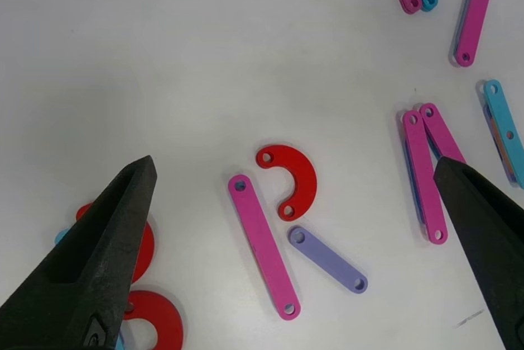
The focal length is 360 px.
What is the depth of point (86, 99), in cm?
29.3
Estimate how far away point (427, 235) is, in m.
0.344
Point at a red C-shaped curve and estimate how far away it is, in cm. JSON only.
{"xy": [282, 156], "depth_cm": 31.9}
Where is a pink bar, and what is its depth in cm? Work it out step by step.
Location: (242, 192)
Edges: (235, 175), (292, 318)
Span in pixels = √((292 − 235)² + (318 − 175)²) = 154 px
Real span ≈ 13.1 cm
Depth = focal length × real span ÷ span in pixels = 360 × 13.1 ÷ 154 = 30.6 cm
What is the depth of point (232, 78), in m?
0.320
